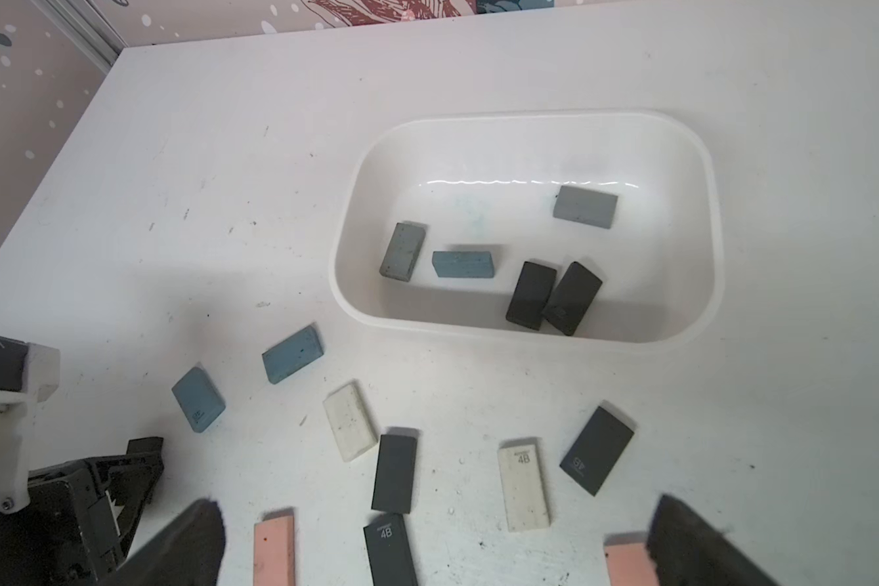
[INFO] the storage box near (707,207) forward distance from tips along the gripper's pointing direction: 19.6 cm.
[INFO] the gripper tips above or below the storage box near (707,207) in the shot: Below.
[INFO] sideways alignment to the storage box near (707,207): 16.6 cm right.
